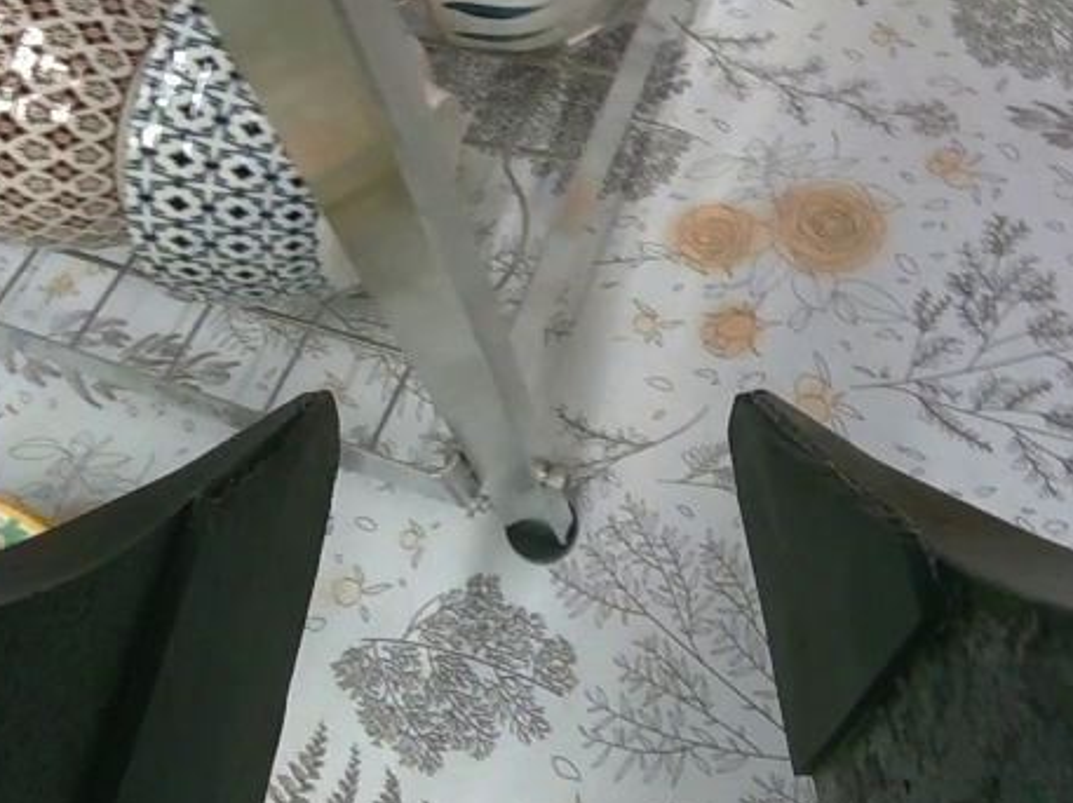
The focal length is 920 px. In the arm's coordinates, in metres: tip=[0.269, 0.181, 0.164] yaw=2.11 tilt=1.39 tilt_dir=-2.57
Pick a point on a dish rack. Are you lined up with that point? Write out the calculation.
Dish rack: pixel (454, 332)
Where the gripper would land if lowered vertically: (624, 605)
Error right in the image ≈ -0.016 m
Error up in the image ≈ 0.019 m
Image right, in the arm's axes = (cos(yaw), sin(yaw)) = (cos(2.11), sin(2.11)) = (-0.513, 0.858)
Image up, in the arm's axes = (-sin(yaw), cos(yaw)) = (-0.858, -0.513)
Move = error right * image right + error up * image up = -0.016 * (-0.513, 0.858) + 0.019 * (-0.858, -0.513) = (-0.008, -0.023) m
Goal = tip + move = (0.269, 0.181) + (-0.008, -0.023) = (0.261, 0.158) m
Length of the move = sqrt((-0.008)^2 + (-0.023)^2) = 0.024 m
Lined up (within 0.02 m)? 0.024 >= 0.02, so no
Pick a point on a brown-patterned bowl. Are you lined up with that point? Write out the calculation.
Brown-patterned bowl: pixel (48, 15)
Where the gripper would land if lowered vertically: (624, 605)
Error right in the image ≈ -0.141 m
Error up in the image ≈ 0.134 m
Image right, in the arm's axes = (cos(yaw), sin(yaw)) = (cos(2.11), sin(2.11)) = (-0.513, 0.858)
Image up, in the arm's axes = (-sin(yaw), cos(yaw)) = (-0.858, -0.513)
Move = error right * image right + error up * image up = -0.141 * (-0.513, 0.858) + 0.134 * (-0.858, -0.513) = (-0.043, -0.190) m
Goal = tip + move = (0.269, 0.181) + (-0.043, -0.190) = (0.226, -0.009) m
Length of the move = sqrt((-0.043)^2 + (-0.190)^2) = 0.195 m
Lined up (within 0.02 m)? 0.195 >= 0.02, so no
